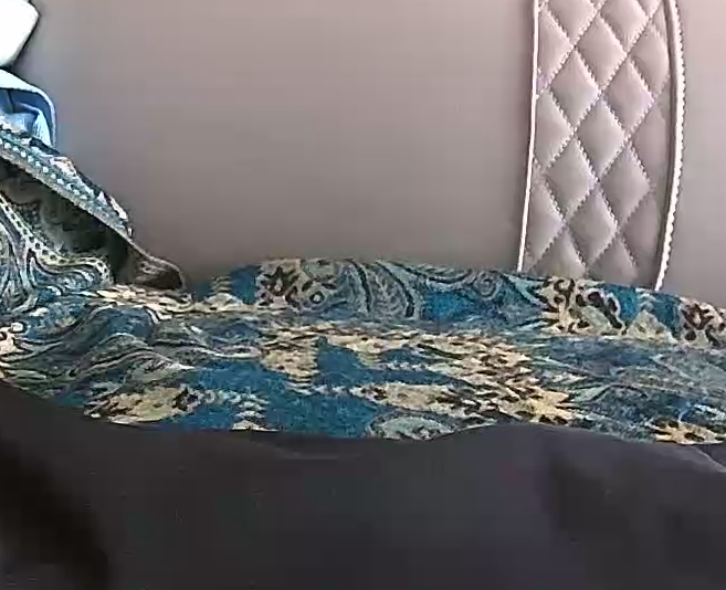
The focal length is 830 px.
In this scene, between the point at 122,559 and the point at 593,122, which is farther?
the point at 593,122

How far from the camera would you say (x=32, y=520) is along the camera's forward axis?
15.3 centimetres

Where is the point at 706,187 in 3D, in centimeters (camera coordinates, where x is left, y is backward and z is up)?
(-18.6, -42.0, 6.3)

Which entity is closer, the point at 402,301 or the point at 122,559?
the point at 122,559

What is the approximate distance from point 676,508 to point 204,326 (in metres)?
0.235

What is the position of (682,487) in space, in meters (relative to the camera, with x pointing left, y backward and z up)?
(-0.071, -0.170, -0.040)

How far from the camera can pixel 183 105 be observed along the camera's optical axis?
44.4 centimetres

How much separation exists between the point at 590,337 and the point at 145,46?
0.290 meters

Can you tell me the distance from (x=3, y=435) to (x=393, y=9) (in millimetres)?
341

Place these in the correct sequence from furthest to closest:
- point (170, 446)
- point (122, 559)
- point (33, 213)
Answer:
1. point (33, 213)
2. point (170, 446)
3. point (122, 559)

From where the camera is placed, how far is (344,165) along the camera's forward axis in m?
0.434

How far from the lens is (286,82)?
0.438 m

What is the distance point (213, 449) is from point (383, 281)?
257mm

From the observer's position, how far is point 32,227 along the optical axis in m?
0.409

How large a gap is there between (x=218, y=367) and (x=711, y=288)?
27.8 cm

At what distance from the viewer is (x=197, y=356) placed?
0.307 meters

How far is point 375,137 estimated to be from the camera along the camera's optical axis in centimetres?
43.2

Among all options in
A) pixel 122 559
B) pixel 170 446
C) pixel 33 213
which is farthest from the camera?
pixel 33 213

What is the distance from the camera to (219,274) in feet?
1.465

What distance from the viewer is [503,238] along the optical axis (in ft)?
1.410

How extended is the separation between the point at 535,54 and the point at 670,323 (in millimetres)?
156

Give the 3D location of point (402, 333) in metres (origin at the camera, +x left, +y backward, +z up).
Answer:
(-0.017, -0.364, -0.016)

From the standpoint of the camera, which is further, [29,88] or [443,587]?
[29,88]
